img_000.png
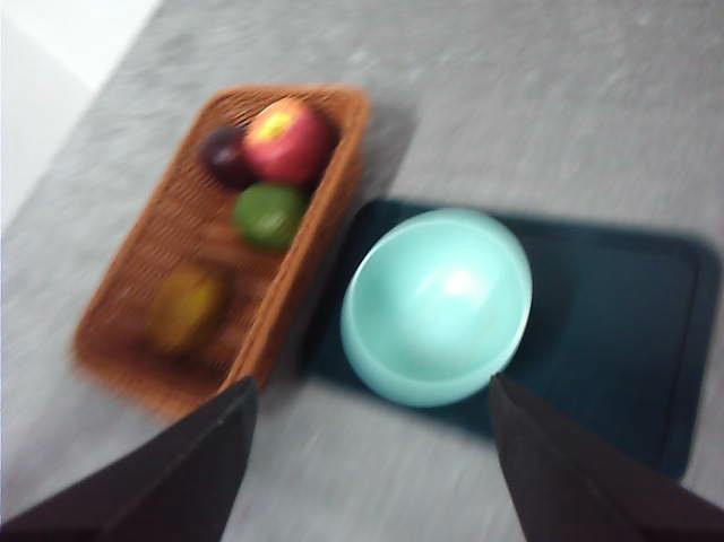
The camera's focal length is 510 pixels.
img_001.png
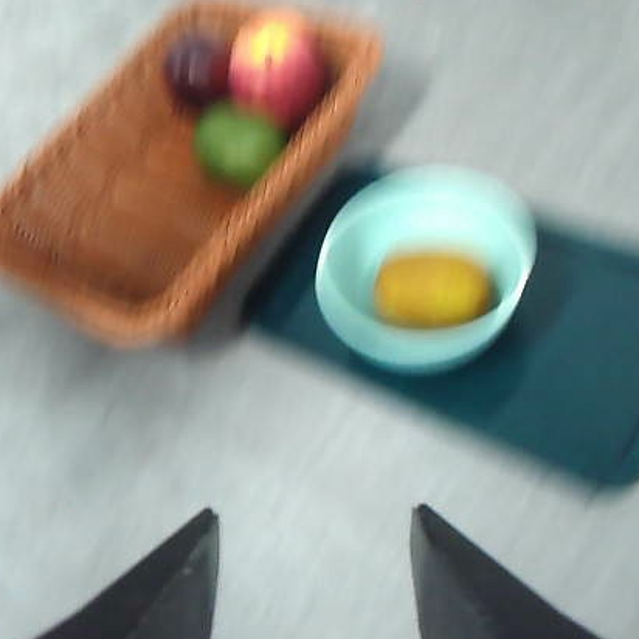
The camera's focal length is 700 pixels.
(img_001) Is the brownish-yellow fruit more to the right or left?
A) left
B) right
B)
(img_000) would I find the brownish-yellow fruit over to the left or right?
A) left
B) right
A)
